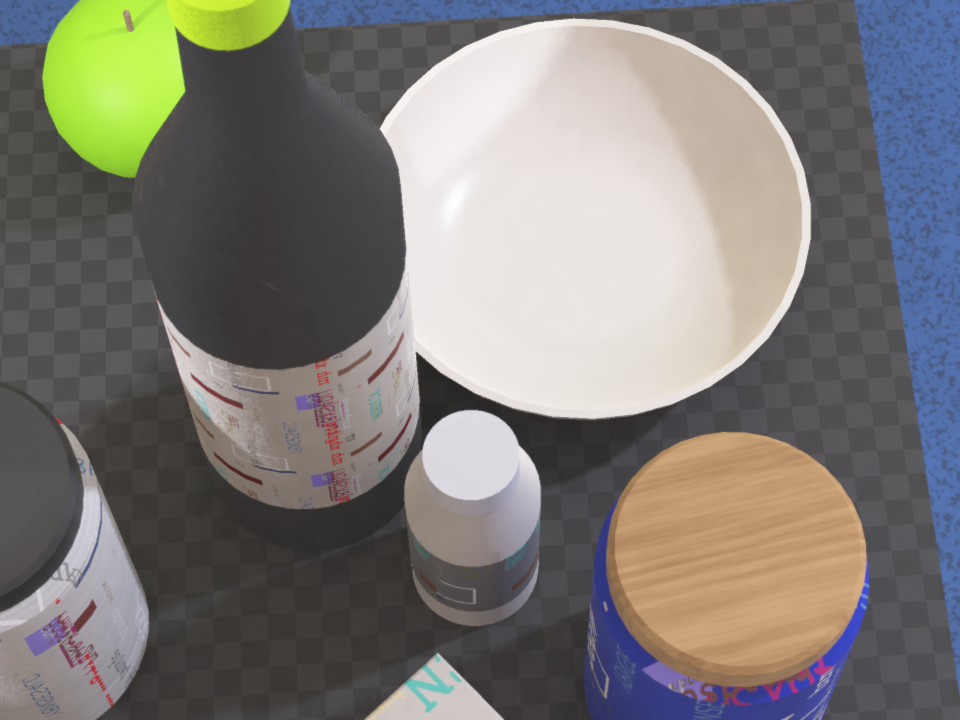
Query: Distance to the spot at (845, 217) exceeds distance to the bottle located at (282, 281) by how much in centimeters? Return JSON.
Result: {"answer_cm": 22.9}
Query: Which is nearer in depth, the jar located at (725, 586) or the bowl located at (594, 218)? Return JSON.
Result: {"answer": "jar"}
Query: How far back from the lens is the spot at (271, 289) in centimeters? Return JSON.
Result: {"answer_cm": 63.8}
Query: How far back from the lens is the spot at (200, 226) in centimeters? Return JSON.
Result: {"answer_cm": 62.8}
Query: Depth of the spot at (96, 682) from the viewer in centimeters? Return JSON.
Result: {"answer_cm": 75.7}
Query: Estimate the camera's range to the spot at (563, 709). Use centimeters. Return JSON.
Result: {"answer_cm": 78.7}
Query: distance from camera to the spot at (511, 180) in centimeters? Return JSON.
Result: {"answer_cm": 86.9}
